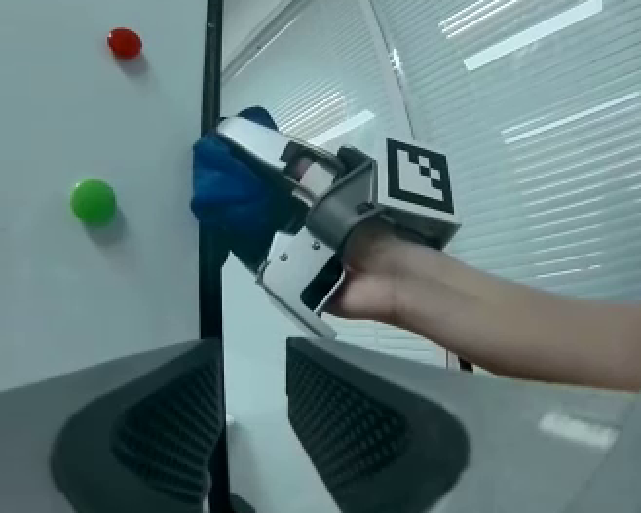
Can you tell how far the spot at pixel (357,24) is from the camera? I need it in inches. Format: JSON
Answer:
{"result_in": 28.8}
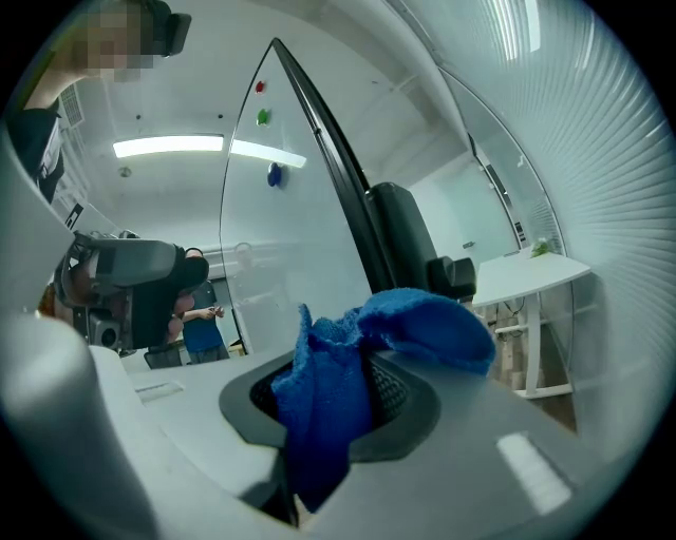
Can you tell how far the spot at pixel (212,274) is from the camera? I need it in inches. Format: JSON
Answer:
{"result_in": 88.3}
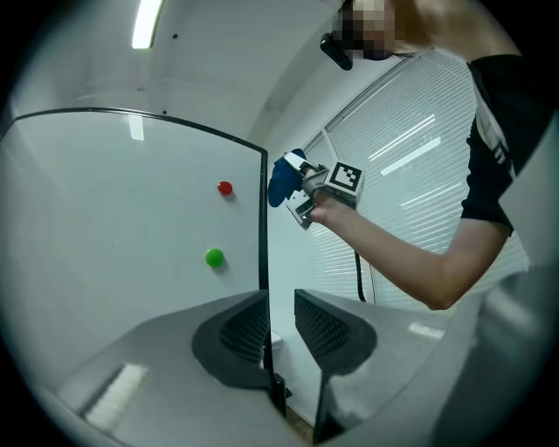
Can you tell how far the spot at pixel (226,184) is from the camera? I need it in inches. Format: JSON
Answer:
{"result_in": 9.5}
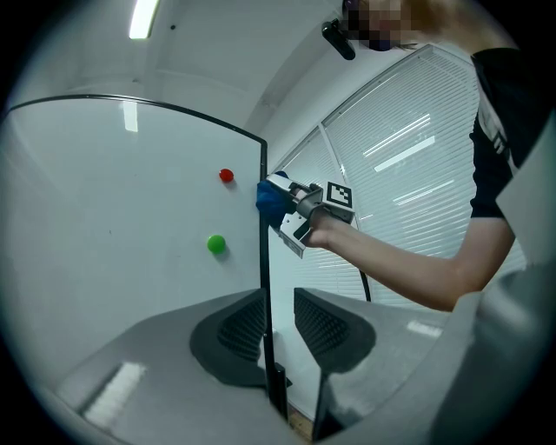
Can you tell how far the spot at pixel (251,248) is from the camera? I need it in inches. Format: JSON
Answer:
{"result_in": 8.6}
